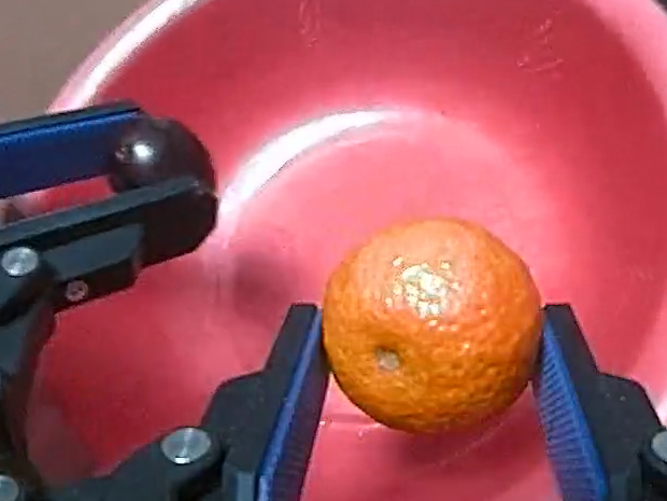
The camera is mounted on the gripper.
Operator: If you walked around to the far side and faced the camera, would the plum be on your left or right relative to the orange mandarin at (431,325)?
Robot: right
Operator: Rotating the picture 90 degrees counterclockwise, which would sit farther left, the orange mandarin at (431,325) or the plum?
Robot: the plum
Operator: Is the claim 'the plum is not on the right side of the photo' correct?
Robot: yes
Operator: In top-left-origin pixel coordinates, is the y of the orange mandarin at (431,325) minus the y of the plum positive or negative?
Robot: positive
